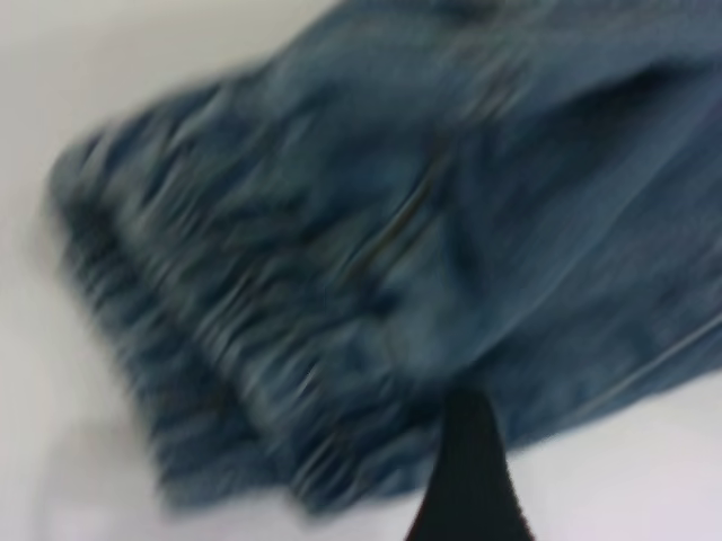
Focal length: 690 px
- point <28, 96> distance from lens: 18.5 centimetres
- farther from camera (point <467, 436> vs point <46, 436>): point <46, 436>
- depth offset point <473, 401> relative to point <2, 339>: -5.7 centimetres
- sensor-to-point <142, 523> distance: 17.3 centimetres
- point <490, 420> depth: 10.8 centimetres
